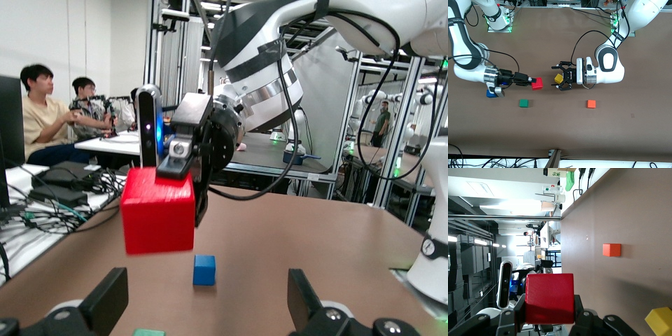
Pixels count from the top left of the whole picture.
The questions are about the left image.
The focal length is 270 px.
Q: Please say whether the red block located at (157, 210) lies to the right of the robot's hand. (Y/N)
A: N
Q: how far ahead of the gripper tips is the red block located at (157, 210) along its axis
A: Looks like 8.8 centimeters.
